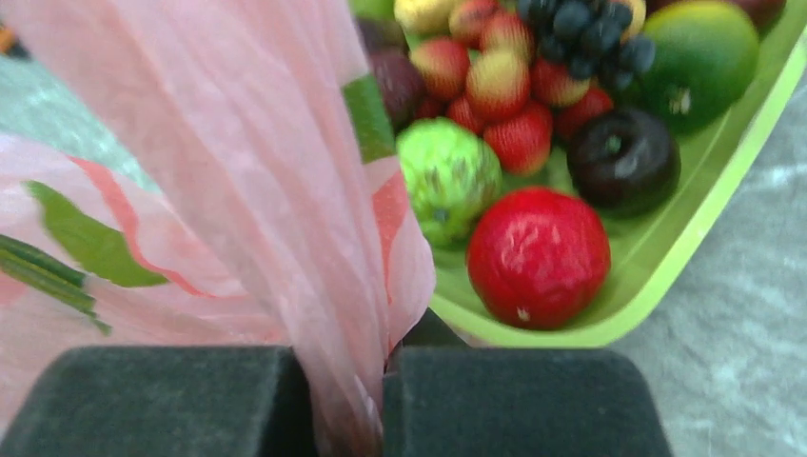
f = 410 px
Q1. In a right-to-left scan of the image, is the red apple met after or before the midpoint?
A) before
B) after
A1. A) before

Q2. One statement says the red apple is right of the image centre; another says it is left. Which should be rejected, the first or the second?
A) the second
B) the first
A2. A) the second

